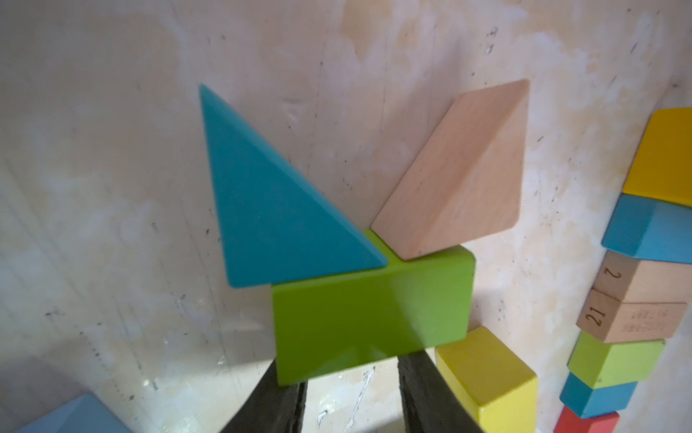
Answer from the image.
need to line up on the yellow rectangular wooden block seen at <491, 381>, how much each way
6.0cm to the right and 1.8cm down, roughly.
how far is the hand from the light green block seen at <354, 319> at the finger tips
Something like 3.6cm.
